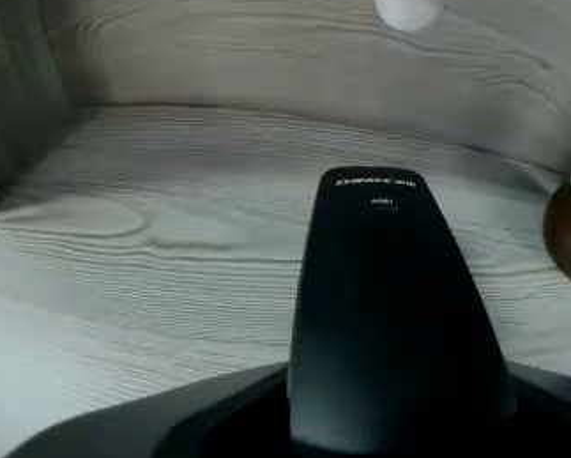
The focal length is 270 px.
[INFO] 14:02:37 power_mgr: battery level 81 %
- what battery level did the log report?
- 81 %
- Is it more than 0.09 m from the camera to the surface at [485, 206]? True or false?
- True.
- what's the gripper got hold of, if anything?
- It appears to be holding a black plastic handset-like device.
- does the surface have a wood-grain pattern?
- Yes, it does.
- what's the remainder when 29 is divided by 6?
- The remainder is 5.
- Please report the distance between the lens and the surface at [179, 68]. No need to be exact.
- 0.21 m.
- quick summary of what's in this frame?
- A black handset-like device with small white lettering sits in front of the camera over a pale wood-grain surface, with a white rounded object at the top edge and a brown rounded one at the right edge.
- Please tell me whether the black plastic telephone handset at [391, 308] or the surface at [517, 168] is farther from the camera.
- The surface at [517, 168].
